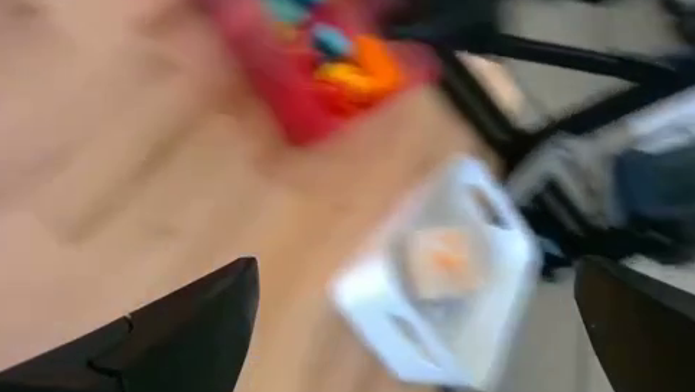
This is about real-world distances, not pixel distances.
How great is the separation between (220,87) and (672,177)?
2483 mm

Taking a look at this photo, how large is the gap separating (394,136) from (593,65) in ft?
0.809

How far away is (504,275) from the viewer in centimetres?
47.0

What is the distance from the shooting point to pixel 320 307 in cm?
38.9

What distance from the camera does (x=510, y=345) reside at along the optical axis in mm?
1871

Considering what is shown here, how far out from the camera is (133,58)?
356 mm

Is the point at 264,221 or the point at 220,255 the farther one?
the point at 264,221

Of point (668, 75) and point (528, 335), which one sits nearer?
point (668, 75)

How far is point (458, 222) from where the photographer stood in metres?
0.490

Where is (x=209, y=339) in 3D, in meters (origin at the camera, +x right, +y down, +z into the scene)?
(-0.024, 0.025, 0.084)

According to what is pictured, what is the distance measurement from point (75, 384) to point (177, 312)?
0.023 meters

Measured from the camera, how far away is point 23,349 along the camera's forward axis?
26.1 centimetres

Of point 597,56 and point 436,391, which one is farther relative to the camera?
point 597,56

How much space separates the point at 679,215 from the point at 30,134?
0.744m

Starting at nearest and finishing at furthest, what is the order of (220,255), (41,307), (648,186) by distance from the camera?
(41,307), (220,255), (648,186)

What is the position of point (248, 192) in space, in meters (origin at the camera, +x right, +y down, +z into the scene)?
(-0.079, -0.003, 0.381)

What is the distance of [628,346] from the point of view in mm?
85

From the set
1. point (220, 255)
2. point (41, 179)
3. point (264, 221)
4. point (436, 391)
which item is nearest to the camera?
point (41, 179)

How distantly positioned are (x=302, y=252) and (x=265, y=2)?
23.0 cm

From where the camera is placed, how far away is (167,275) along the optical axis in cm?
32.1

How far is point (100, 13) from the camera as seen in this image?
351 millimetres

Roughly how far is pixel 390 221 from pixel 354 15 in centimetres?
23.9

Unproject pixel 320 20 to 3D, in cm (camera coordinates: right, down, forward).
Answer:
(-2.8, -18.1, 48.3)
